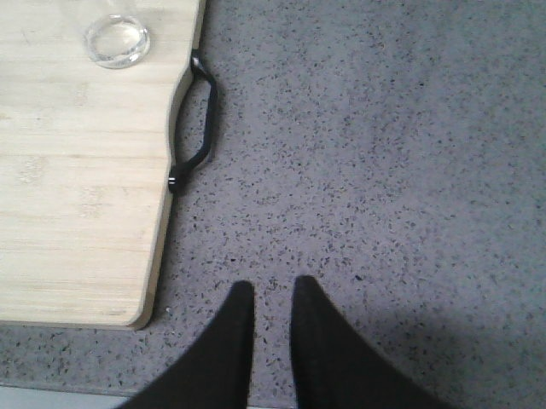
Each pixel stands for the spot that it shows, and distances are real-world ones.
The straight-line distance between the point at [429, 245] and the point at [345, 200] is 6 cm.
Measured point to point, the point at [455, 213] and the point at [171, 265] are 17 cm apart.
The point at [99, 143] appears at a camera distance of 26 cm.
